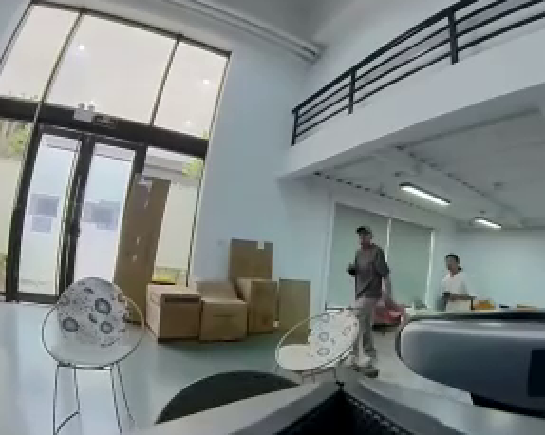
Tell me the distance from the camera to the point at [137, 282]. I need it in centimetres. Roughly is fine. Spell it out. three hundred fifty-six centimetres
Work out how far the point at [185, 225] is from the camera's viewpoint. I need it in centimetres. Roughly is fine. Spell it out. four hundred seventeen centimetres
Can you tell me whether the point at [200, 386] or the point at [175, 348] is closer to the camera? the point at [200, 386]
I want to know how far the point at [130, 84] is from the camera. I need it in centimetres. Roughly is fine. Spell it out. three hundred ninety-eight centimetres
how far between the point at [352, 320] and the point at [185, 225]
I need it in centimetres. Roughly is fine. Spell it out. three hundred sixteen centimetres
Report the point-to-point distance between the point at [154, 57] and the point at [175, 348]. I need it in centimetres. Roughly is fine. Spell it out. four hundred six centimetres
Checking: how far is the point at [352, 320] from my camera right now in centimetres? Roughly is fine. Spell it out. one hundred fifty-six centimetres
